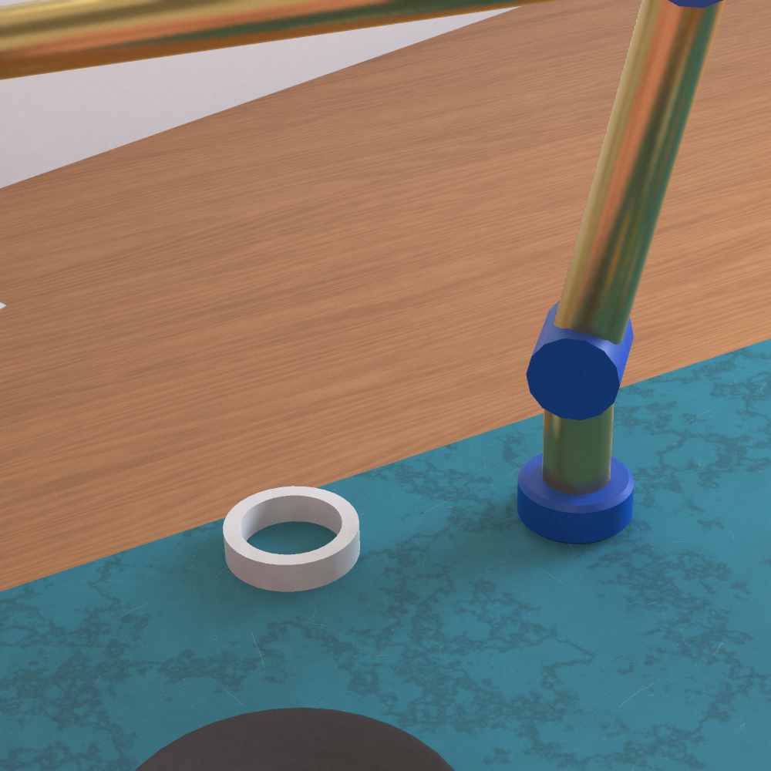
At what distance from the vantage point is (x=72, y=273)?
305.2 cm

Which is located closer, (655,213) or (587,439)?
(655,213)

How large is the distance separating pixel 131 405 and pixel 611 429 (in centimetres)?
149.5

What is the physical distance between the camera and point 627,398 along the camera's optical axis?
1459mm

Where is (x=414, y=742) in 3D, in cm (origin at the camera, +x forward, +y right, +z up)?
(106.7, 1.8, -22.2)

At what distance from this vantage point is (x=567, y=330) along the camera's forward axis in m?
1.208

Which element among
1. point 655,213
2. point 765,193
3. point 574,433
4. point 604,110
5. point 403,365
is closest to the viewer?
point 655,213

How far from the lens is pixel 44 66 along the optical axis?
47.88 inches

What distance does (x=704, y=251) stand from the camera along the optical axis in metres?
3.070

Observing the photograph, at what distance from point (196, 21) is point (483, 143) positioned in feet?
7.879

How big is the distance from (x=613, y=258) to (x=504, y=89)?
2679 mm

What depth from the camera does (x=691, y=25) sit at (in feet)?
3.536

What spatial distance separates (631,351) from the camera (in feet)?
9.064

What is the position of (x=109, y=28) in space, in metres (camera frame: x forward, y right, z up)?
(1.182, -0.191, 0.247)

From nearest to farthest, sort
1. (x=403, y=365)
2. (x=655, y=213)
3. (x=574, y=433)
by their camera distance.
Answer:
(x=655, y=213)
(x=574, y=433)
(x=403, y=365)

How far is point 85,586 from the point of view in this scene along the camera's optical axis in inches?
49.17

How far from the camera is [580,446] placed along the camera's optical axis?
1.253 m

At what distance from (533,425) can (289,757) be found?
0.444m

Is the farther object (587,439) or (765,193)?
(765,193)

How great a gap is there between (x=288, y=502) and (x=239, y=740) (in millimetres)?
263

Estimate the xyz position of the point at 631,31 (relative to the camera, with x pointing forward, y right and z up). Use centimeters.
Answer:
(410.3, 58.9, 84.9)

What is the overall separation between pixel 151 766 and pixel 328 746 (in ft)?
0.365
